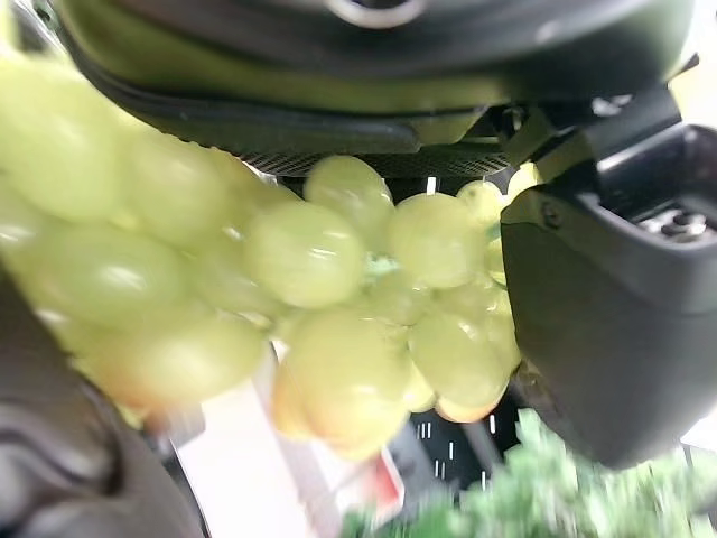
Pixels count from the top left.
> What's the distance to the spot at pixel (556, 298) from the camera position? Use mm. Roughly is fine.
65
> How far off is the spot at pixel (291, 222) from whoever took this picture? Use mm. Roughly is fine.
94
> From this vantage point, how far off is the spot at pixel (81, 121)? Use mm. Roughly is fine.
86
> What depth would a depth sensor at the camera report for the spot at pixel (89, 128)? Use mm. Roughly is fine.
86
